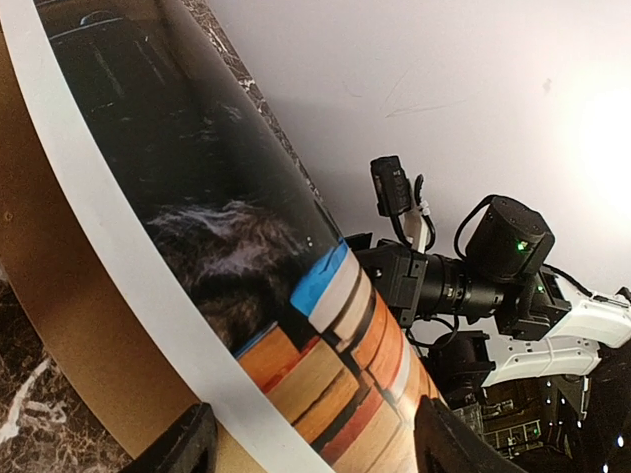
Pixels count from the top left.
Question: What's the depth to point column 537, row 200 (m)? Tell me briefly.
Answer: Point column 537, row 200 is at a depth of 0.513 metres.

Question: Which is nearest the camera out of point column 302, row 348 and point column 61, row 243? Use a full sentence.
Answer: Comparing point column 302, row 348 and point column 61, row 243, the smaller distance from the camera belongs to point column 302, row 348.

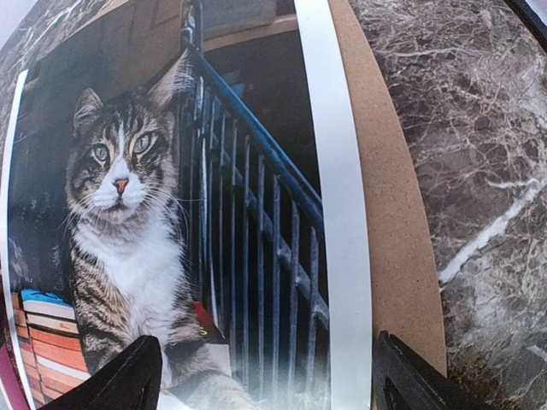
Question: What's the depth to point column 79, row 236 (m)? Tell me briefly.
Answer: Point column 79, row 236 is at a depth of 0.152 metres.

Question: Which is nearest the camera out of point column 132, row 174 and point column 517, row 181? Use a full sentence.
Answer: Comparing point column 132, row 174 and point column 517, row 181, the smaller distance from the camera belongs to point column 517, row 181.

